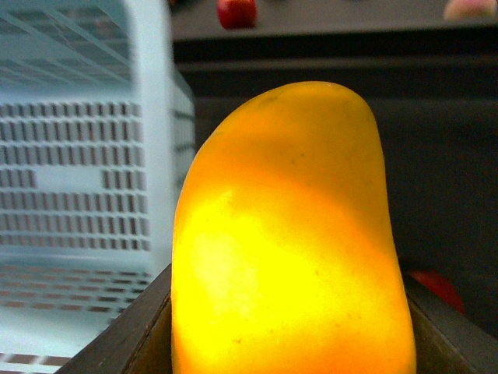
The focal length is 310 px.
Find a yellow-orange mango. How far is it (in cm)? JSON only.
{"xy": [288, 250], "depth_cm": 6.4}
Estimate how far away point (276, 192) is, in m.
0.067
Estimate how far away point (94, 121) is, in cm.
35.4
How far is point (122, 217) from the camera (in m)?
0.372
